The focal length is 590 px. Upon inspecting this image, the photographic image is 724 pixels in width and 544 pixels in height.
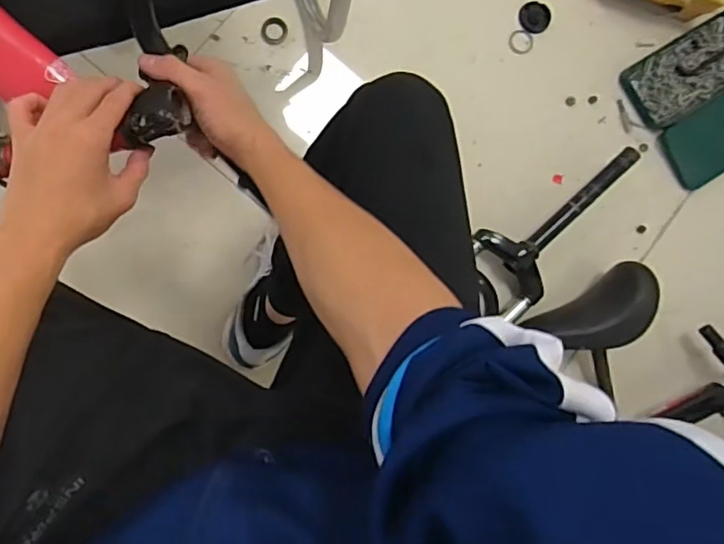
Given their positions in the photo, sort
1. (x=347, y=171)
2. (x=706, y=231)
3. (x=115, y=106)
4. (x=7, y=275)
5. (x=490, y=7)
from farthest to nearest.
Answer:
(x=706, y=231)
(x=490, y=7)
(x=347, y=171)
(x=115, y=106)
(x=7, y=275)

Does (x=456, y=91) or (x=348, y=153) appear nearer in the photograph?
(x=348, y=153)

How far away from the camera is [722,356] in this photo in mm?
1055

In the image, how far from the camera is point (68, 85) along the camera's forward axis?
40.8 cm

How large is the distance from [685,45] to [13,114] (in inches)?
43.21

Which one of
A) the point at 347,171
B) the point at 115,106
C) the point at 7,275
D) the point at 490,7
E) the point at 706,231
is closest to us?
the point at 7,275

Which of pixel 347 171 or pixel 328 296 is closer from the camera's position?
pixel 328 296

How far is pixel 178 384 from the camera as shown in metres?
0.471

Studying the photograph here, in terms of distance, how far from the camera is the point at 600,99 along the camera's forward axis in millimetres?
1040

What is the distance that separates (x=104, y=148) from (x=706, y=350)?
3.379 ft

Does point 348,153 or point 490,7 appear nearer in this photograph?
point 348,153

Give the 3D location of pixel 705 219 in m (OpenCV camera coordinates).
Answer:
(0.778, -0.131, 1.467)

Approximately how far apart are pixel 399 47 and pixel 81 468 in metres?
0.854

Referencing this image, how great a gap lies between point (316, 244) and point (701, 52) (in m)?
0.982

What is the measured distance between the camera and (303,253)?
398mm

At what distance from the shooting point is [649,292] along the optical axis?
37.70 inches

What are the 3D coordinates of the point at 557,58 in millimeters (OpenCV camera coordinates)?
(330, -368, 1022)

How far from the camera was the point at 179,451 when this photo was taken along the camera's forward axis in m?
0.432

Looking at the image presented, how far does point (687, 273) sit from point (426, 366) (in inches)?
54.86

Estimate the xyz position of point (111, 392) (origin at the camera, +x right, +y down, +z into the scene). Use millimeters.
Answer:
(-199, 94, 456)

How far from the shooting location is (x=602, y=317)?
0.969m

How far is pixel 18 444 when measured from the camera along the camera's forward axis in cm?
41.7

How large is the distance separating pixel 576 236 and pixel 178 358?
0.787 meters
